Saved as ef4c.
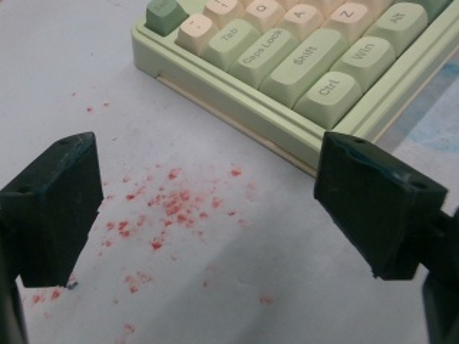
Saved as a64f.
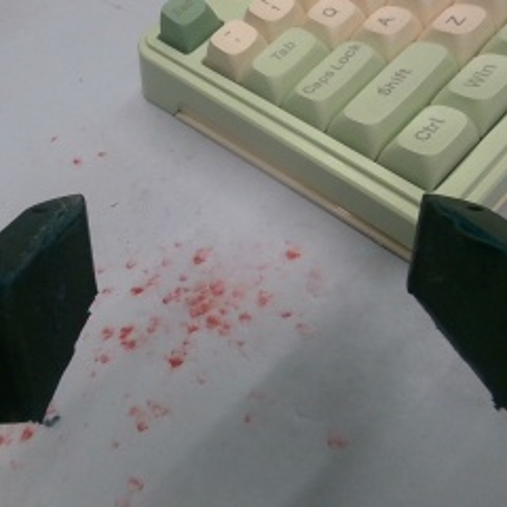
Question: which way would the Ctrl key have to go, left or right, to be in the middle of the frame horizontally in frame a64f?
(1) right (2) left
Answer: 2

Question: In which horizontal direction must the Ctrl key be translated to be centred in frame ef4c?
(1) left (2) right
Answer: 1

